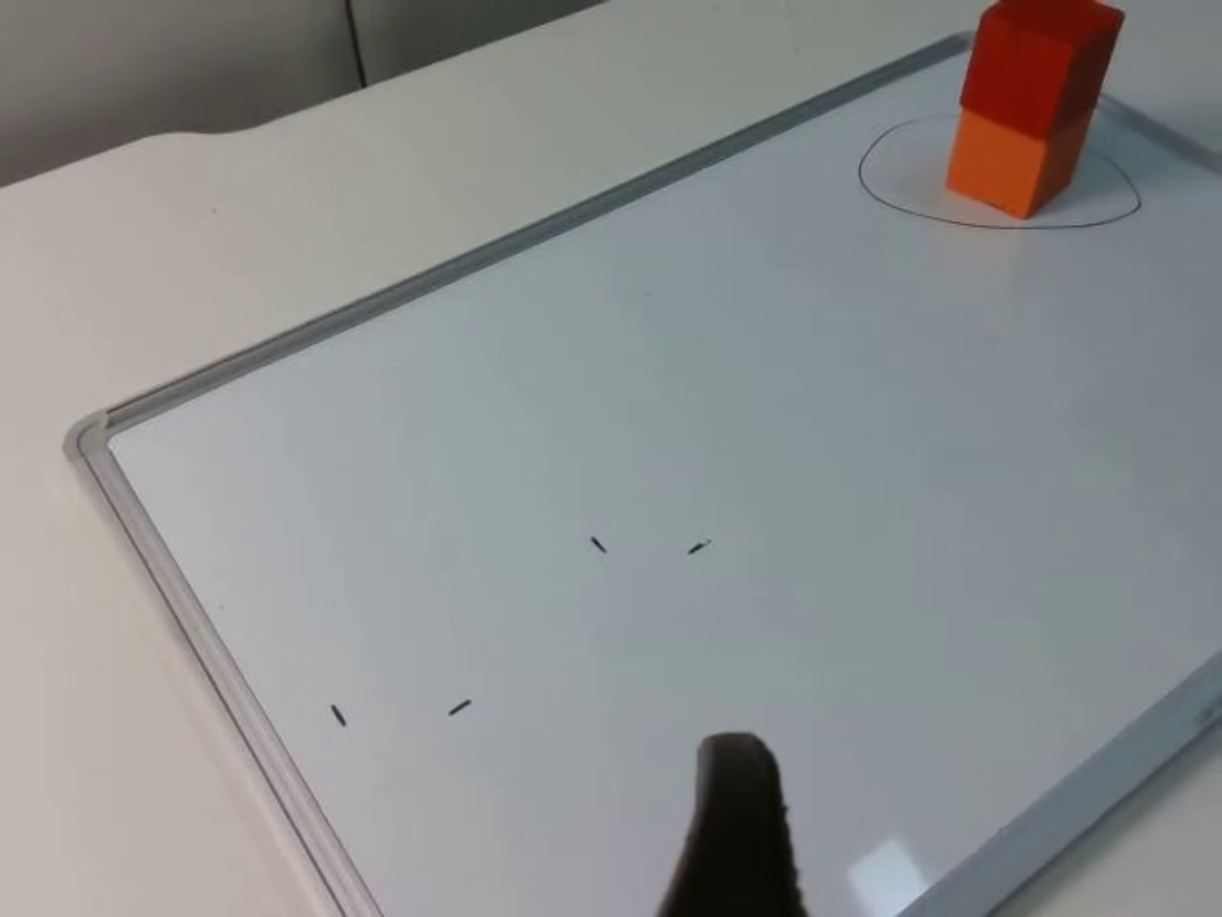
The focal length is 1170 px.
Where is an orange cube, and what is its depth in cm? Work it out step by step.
Location: (1012, 157)
Opposite edges: (949, 164), (1075, 164)
Apparent size = 1075 - 949 = 126 px
True size ≈ 6.4 cm
Distance = focal length × true size / apparent size = 1170 × 6.4 / 126 = 59.4 cm
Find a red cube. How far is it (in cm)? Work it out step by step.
Location: (1032, 58)
Opposite edges: (976, 40), (1101, 80)
Apparent size = √((1101 - 976)² + (80 - 40)²) = 131 px
True size ≈ 6.5 cm
Distance = focal length × true size / apparent size = 1170 × 6.5 / 131 = 58.1 cm
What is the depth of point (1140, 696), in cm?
43.7
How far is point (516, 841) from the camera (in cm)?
40.5
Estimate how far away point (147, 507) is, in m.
0.510
